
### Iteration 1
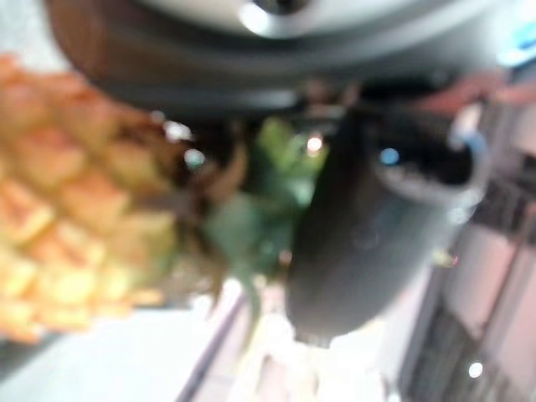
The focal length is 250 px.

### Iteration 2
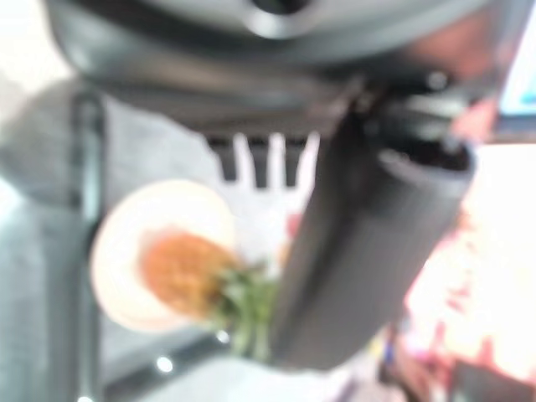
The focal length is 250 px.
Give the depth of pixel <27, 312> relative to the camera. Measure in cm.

20.8cm

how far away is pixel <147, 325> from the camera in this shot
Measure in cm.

28.6cm

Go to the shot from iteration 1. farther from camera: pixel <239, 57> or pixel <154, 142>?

Pixel <154, 142>

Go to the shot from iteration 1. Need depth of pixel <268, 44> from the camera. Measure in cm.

4.5cm

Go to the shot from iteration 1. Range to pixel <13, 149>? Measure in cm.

7.2cm

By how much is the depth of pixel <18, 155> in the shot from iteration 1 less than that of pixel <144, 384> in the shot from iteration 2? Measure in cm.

24.9cm

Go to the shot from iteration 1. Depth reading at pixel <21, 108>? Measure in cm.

7.7cm

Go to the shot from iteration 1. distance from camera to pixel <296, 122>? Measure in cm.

7.1cm

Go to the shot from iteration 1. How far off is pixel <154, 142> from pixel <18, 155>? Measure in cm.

3.6cm

